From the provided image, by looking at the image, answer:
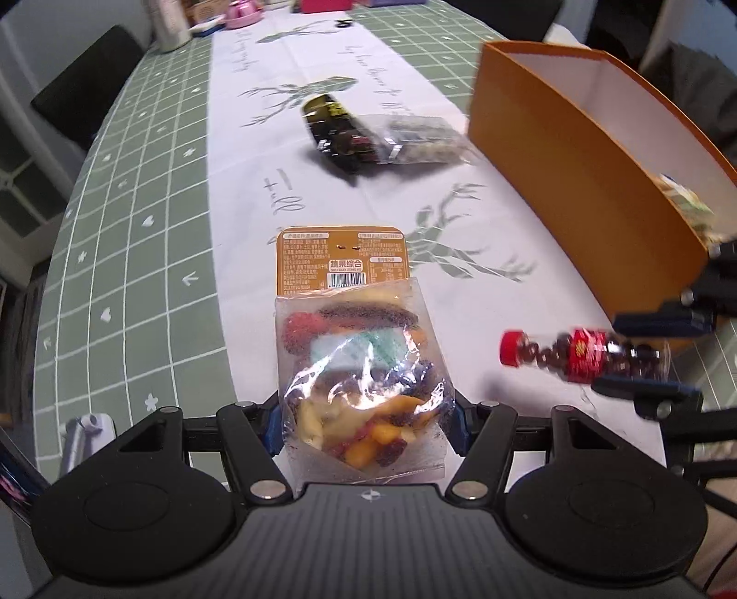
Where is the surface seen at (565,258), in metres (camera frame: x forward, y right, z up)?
(0.258, 0.168, 0.043)

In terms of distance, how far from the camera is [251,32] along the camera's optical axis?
0.514 meters

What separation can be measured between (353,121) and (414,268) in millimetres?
154

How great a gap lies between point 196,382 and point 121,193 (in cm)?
27.1

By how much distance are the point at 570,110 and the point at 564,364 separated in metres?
0.179

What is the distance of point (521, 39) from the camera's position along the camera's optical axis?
0.541 metres

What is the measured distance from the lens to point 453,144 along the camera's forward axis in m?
0.293

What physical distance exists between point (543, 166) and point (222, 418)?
28.4 centimetres

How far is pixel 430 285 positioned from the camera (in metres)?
0.249

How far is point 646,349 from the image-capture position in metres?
0.129

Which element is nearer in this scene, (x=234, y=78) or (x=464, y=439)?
(x=464, y=439)

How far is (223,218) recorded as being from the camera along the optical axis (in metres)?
0.285

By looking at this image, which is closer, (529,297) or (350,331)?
(350,331)

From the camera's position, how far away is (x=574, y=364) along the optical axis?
148 mm

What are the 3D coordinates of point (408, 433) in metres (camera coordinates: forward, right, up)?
(0.114, 0.014, -0.044)

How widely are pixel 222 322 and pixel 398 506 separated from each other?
22.2cm

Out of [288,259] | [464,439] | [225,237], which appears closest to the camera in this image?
[464,439]

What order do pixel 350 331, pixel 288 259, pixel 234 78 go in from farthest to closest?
pixel 234 78
pixel 288 259
pixel 350 331

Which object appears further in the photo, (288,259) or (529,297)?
(529,297)

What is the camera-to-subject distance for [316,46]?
445mm

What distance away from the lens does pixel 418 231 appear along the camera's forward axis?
27.1 cm

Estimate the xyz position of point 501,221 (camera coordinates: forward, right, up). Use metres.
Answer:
(0.275, 0.114, 0.074)

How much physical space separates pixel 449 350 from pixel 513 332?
0.057 meters
